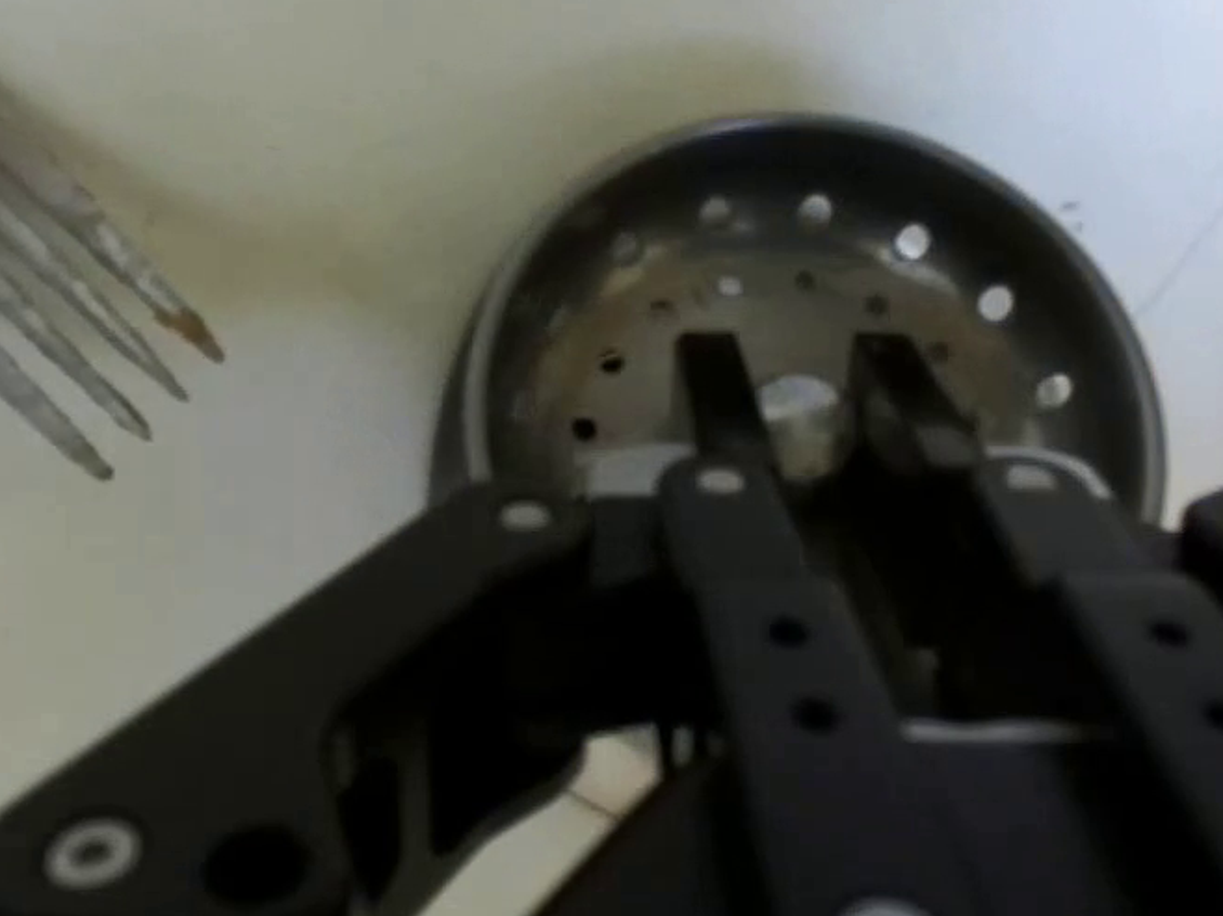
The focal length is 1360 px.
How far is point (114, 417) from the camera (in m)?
0.181
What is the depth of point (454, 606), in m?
0.107
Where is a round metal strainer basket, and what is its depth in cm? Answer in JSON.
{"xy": [783, 229], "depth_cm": 18.8}
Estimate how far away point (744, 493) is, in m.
0.125
